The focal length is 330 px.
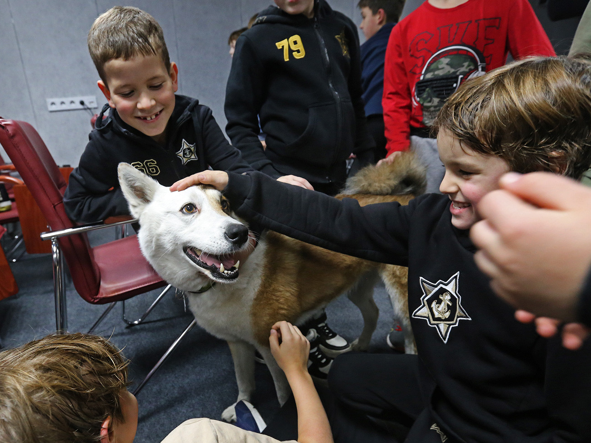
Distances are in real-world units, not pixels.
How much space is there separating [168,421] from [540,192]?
171 cm

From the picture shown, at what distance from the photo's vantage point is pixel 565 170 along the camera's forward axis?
0.68 meters

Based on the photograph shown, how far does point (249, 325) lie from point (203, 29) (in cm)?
452

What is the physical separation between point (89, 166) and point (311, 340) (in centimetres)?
134

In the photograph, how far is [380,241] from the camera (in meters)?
1.02

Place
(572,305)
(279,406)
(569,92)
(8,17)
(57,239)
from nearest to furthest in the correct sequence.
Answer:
1. (572,305)
2. (569,92)
3. (57,239)
4. (279,406)
5. (8,17)

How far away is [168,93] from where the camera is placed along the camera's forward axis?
116 centimetres

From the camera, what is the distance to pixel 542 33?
1.46 meters

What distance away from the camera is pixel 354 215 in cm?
104

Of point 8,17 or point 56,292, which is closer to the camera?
point 56,292

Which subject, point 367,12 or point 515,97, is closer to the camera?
point 515,97

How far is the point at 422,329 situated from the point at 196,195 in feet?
2.65

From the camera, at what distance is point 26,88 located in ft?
13.3

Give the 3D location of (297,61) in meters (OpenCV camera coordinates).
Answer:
(0.01, -0.72, 1.47)

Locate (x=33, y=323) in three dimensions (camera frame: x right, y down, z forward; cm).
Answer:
(-181, 70, 224)

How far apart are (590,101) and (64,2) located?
5.26 m

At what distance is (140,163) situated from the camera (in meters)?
1.29

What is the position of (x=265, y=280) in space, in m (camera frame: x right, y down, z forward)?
(-0.11, 0.23, 1.25)

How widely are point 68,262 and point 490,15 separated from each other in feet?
6.77

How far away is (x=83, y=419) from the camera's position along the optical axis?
0.57m

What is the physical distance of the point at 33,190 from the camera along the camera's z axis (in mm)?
1223

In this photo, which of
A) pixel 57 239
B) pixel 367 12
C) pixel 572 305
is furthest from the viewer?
pixel 367 12
